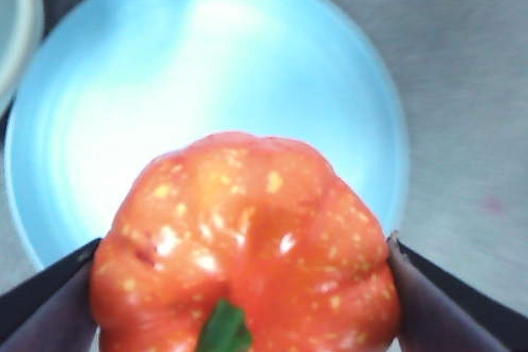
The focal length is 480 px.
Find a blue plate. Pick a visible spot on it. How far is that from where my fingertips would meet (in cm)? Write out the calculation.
Where the fingertips would meet: at (246, 251), depth ≈ 13.4 cm
Blue plate: at (187, 50), depth ≈ 26.4 cm
Forward = object depth - fingertip depth = 26.4 - 13.4 = 13.0 cm
Right of the fingertips ≈ -3.3 cm
Down from the fingertips ≈ -8.5 cm
Straight-line distance = √(forward² + right² + down²) = √(13.0² + (-3.3)² + (-8.5)²) = 15.9 cm
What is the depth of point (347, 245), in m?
0.10
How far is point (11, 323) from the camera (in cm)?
8.5
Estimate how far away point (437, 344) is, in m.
0.10
